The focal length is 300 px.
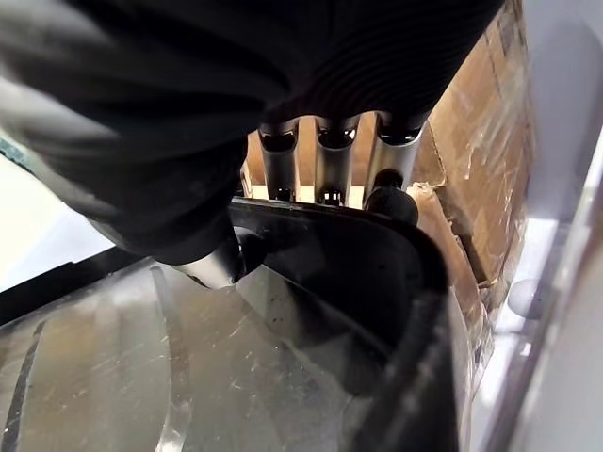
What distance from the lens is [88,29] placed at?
0.126 ft

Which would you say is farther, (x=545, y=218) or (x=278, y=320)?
(x=545, y=218)

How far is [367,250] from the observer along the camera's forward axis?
99mm

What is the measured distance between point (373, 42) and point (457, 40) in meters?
0.02

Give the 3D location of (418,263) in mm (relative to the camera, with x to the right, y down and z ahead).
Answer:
(34, 6, 77)

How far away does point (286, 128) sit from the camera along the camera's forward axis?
120mm

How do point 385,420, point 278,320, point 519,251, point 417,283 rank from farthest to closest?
1. point 519,251
2. point 278,320
3. point 417,283
4. point 385,420

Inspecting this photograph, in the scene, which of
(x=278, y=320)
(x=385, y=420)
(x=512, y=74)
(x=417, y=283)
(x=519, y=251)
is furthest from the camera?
(x=519, y=251)

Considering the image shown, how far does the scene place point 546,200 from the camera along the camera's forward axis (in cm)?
43.5

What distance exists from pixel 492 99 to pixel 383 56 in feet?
0.88

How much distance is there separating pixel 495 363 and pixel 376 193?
1.313 ft

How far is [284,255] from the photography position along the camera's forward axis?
135 mm

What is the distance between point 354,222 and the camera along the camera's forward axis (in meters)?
0.10

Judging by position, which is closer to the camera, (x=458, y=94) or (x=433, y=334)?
(x=433, y=334)

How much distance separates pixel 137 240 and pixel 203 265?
0.082 feet

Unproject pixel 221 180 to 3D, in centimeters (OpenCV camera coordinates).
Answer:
(-1.5, -1.4, 7.0)

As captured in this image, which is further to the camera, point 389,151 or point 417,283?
point 389,151

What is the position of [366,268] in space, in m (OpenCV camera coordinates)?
(0.027, 0.010, 0.103)

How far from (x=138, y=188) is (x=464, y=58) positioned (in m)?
0.08

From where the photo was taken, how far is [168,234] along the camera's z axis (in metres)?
0.07

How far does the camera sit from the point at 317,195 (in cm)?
14.0

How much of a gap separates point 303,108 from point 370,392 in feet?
0.32

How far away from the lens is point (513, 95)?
0.973ft
